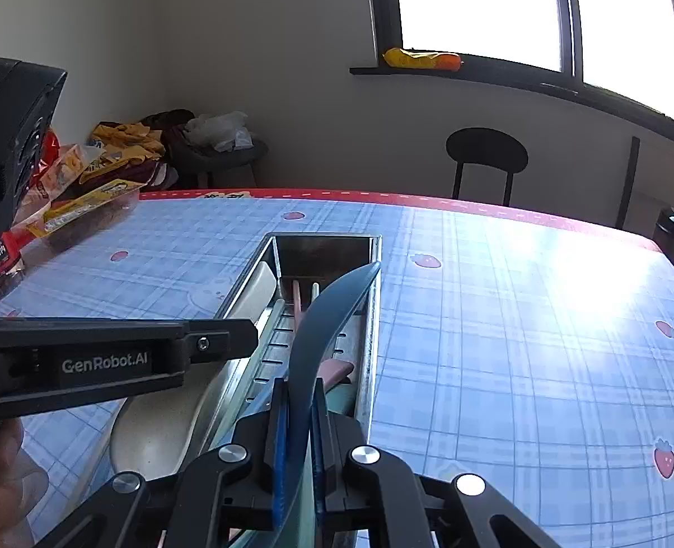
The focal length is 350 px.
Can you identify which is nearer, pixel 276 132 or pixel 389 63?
pixel 389 63

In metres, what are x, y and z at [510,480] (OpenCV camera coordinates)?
(0.094, 0.103, 0.139)

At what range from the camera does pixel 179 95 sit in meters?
1.156

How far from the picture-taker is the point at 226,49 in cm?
103.9

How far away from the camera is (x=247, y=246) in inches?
14.23

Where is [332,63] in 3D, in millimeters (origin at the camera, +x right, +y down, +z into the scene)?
(6, -710, 1009)

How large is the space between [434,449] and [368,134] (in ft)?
3.606

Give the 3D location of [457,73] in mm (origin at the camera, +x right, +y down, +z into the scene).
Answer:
(398, -639, 921)

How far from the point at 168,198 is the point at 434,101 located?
0.879 metres

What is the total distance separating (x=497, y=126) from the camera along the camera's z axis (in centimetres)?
98.2

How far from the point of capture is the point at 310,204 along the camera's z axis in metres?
0.454

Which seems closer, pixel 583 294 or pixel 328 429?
pixel 328 429

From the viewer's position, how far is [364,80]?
1.016 meters

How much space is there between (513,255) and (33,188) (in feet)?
3.202

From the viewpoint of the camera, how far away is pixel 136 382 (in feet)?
0.254

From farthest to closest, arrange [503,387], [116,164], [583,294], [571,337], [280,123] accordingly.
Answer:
[280,123], [116,164], [583,294], [571,337], [503,387]

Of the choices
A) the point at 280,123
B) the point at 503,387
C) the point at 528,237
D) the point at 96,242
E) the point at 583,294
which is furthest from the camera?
the point at 280,123

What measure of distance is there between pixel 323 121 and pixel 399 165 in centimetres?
29.9

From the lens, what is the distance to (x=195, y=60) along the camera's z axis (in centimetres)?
107.4

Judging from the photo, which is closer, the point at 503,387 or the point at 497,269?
the point at 503,387

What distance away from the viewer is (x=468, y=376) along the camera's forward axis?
202 mm

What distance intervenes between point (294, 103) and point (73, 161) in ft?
2.458

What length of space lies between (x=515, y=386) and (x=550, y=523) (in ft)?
0.307
